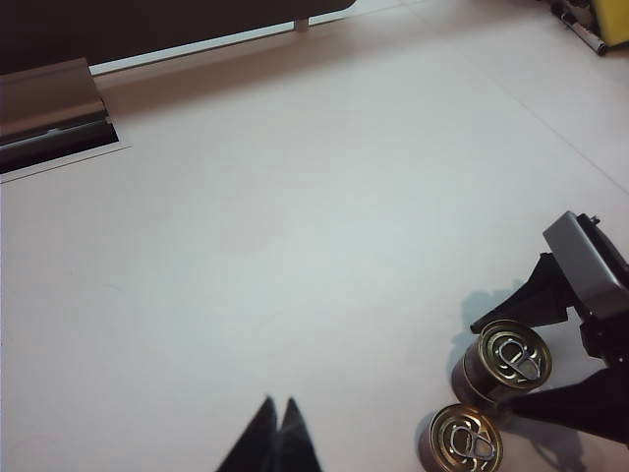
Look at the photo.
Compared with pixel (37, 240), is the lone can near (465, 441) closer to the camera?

yes

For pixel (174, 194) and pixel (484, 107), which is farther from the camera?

pixel (484, 107)

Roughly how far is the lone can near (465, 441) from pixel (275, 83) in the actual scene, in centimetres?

about 50.1 cm

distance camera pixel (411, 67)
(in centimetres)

about 66.9 cm

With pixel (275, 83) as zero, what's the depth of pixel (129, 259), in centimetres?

about -18.4 cm

